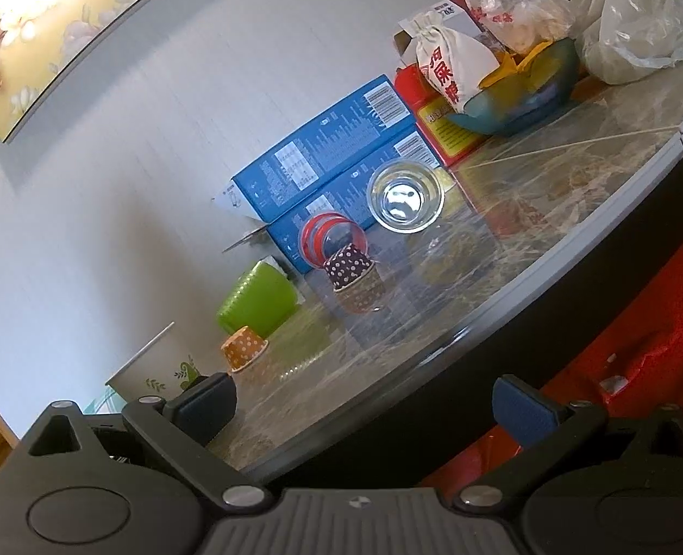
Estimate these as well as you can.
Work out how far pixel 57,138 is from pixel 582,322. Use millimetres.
Approximately 1167 millimetres.

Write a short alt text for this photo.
An open black gripper facing a marble-patterned table with cups, boxes and a bowl.

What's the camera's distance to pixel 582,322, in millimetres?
Approximately 175 millimetres.

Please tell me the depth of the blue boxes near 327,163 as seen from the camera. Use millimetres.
Approximately 640 millimetres.

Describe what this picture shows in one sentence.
A tilted view over an open black gripper shows a shiny marble-patterned tabletop holding blue boxes, a clear glass container, small polka-dot paper cups, a green object, a paper cup and a bowl with bags around it, against a pale wall.

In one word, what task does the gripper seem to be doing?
Reaching

